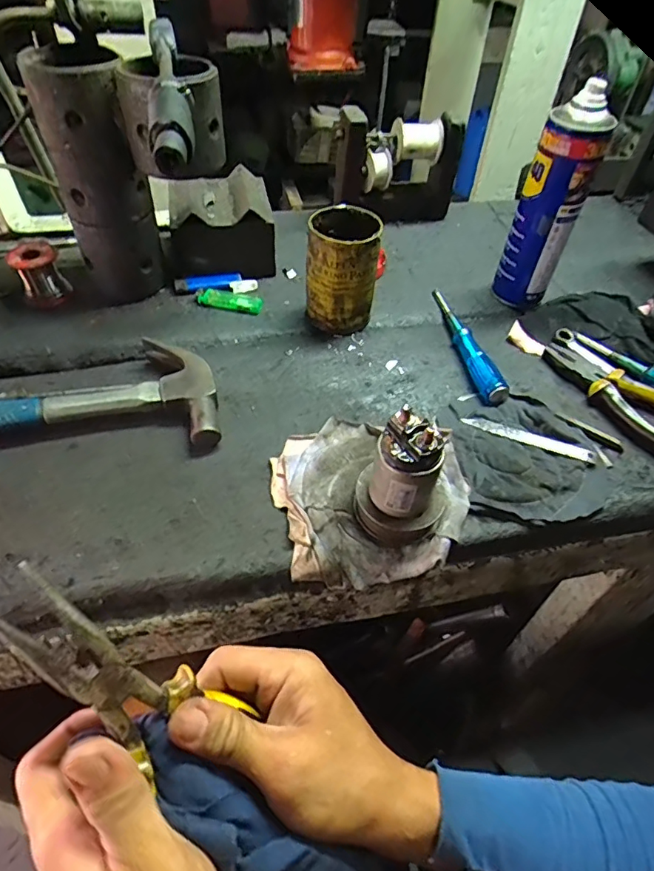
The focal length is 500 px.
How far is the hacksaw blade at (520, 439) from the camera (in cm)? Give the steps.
Opposite edges: (461, 419), (596, 459)
Physical size across the view ≈ 13.3 cm
Size in the image = √((596 − 461)² + (459 − 419)²) = 141 px
Distance = focal length × physical size ÷ size in the image = 500 × 13.3 ÷ 141 = 47.2 cm
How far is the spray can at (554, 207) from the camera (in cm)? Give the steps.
Opposite edges: (601, 77), (505, 305)
Physical size across the view ≈ 27.0 cm
Size in the image = √((601 − 505)² + (305 − 77)²) = 247 px
Distance = focal length × physical size ÷ size in the image = 500 × 27.0 ÷ 247 = 54.7 cm
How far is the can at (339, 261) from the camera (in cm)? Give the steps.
Opposite edges: (346, 203), (337, 335)
Physical size across the view ≈ 14.5 cm
Size in the image = √((346 − 337)² + (335 − 203)²) = 132 px
Distance = focal length × physical size ÷ size in the image = 500 × 14.5 ÷ 132 = 54.9 cm
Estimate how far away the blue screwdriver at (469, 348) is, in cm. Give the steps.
Opposite edges: (432, 292), (502, 403)
Physical size across the view ≈ 14.5 cm
Size in the image = √((502 − 432)² + (403 − 292)²) = 131 px
Distance = focal length × physical size ÷ size in the image = 500 × 14.5 ÷ 131 = 55.3 cm
